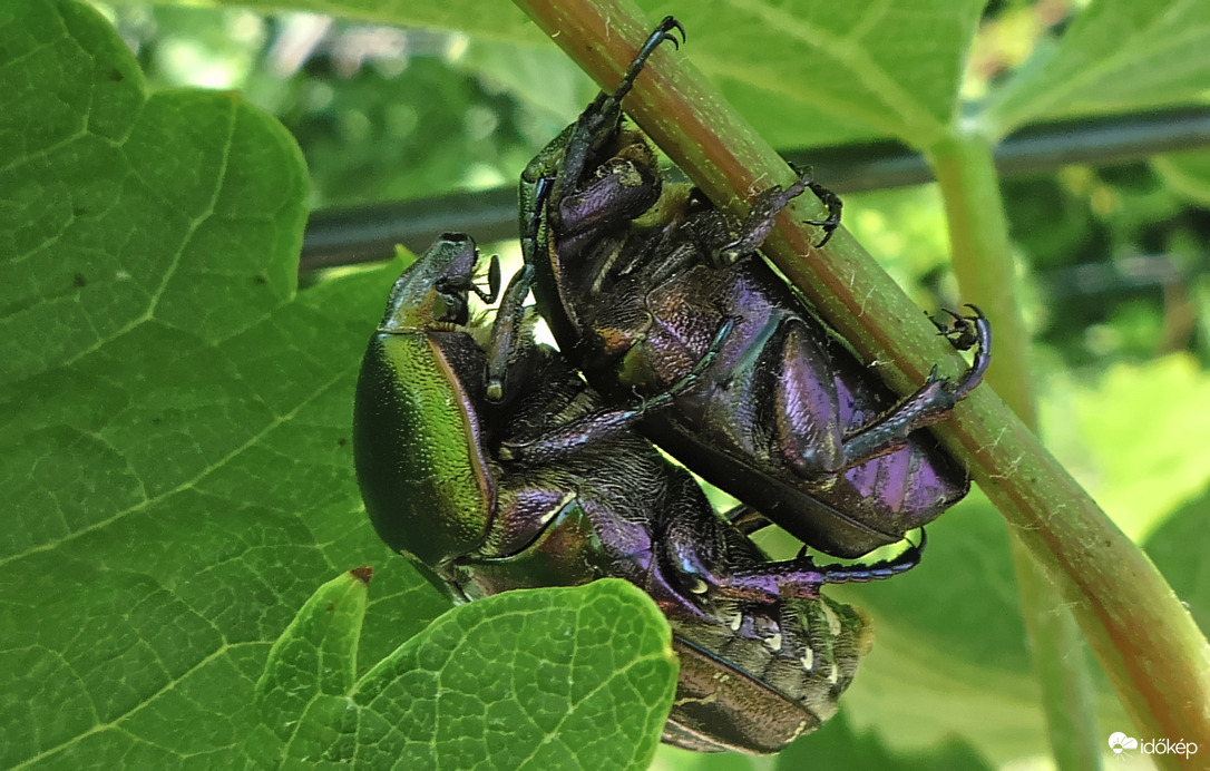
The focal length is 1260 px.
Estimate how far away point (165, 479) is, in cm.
4.0
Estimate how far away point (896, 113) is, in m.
0.049
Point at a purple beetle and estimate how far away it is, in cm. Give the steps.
Location: (586, 509)
Edges: (373, 345), (832, 699)
Size in the image = √((832 − 373)² + (699 − 345)²) = 580 px
Actual size ≈ 2.0 cm
Distance = focal length × actual size ÷ size in the image = 1260 × 2.0 ÷ 580 = 4.3 cm
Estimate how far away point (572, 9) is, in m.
0.033
